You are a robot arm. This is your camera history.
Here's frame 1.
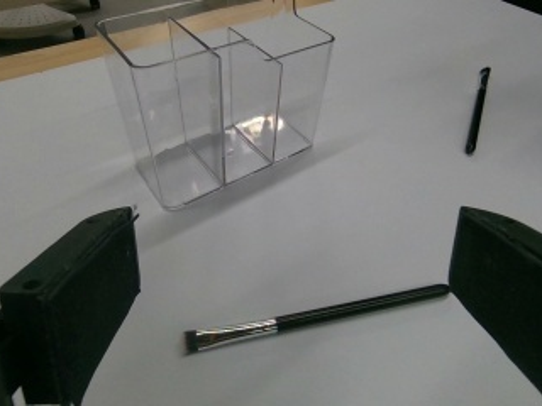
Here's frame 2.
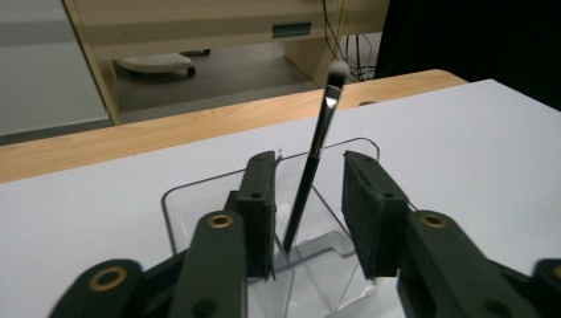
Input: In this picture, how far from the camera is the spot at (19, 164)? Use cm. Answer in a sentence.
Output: It's about 31.3 cm away.
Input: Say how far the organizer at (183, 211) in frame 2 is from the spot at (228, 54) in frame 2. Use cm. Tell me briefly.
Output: 205.7 cm
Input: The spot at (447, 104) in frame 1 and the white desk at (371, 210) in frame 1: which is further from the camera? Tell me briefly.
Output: Looks like the spot at (447, 104) in frame 1.
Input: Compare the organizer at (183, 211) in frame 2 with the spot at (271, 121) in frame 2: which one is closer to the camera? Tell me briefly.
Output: The organizer at (183, 211) in frame 2, it seems.
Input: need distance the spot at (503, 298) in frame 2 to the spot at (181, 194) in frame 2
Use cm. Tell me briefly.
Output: Somewhere around 12.2 cm.
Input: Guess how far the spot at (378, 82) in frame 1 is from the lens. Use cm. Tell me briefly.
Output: Maybe 36.3 cm.
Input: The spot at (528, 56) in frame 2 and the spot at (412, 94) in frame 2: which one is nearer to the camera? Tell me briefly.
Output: The spot at (412, 94) in frame 2, I think.
